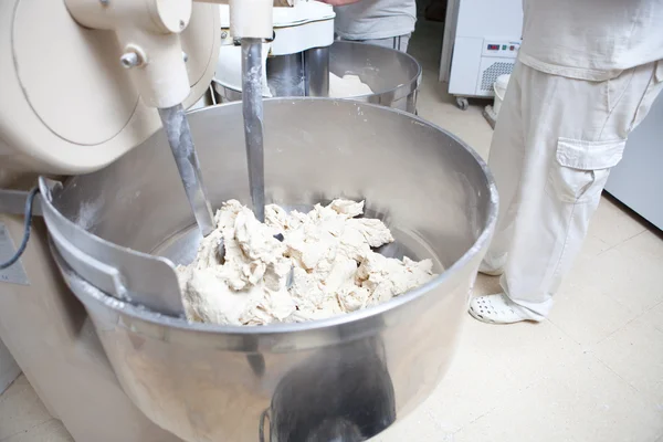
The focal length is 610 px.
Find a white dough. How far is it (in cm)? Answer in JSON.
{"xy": [305, 251], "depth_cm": 138.0}
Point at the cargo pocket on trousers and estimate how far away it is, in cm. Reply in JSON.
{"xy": [582, 168], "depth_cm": 180.9}
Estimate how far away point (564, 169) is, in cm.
183.4
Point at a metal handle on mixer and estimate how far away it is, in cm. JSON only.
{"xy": [253, 124], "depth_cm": 130.6}
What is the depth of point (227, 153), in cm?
157.9
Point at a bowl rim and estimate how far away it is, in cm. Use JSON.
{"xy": [316, 323], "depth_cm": 94.8}
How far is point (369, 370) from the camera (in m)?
1.046
